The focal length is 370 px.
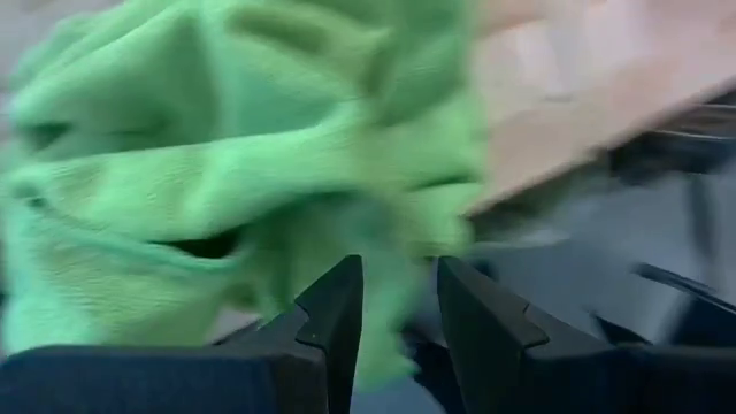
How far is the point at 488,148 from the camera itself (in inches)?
10.51

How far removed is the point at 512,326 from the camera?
0.067 m

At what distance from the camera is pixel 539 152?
27.7 cm

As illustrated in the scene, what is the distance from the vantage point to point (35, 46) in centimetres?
19.4

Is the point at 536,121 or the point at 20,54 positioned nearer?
the point at 20,54

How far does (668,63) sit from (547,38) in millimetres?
109

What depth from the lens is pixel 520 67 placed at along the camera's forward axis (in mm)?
256

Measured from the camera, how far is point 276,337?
2.40 inches

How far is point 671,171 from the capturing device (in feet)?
0.810

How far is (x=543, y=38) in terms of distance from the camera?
25.4cm

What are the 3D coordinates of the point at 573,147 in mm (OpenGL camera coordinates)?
(154, 48, -282)

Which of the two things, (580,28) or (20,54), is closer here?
(20,54)

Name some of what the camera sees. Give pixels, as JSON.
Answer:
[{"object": "green towels", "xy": [231, 173]}]

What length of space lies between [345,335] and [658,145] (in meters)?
0.277

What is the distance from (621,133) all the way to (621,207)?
0.058 meters

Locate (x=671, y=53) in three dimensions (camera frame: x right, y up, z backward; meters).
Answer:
(0.228, 0.119, -0.279)

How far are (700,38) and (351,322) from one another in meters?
0.361

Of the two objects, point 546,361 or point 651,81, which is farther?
point 651,81
